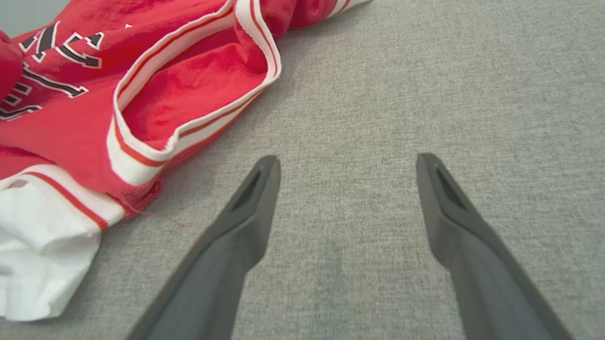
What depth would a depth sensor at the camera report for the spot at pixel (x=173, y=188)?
Around 18.0cm.
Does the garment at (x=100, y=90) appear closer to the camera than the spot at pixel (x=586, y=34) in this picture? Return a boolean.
False
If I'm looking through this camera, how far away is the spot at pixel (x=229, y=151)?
Around 18.3cm.
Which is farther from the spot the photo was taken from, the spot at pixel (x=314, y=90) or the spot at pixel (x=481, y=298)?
The spot at pixel (x=314, y=90).
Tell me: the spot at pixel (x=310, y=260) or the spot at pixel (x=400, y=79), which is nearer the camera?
The spot at pixel (x=310, y=260).
